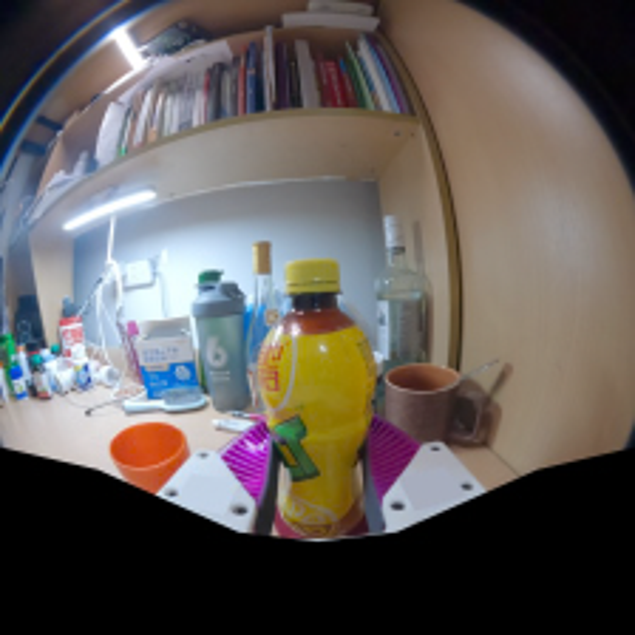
The distance from the camera to the shelf at x=256, y=143 is 0.33 m.
The distance from the camera to the yellow cap at x=313, y=279 is 0.10 m.
The distance from the camera to the brown mug at x=423, y=398 is 0.23 m.
The distance from the camera to the box at x=171, y=355 is 0.42 m.
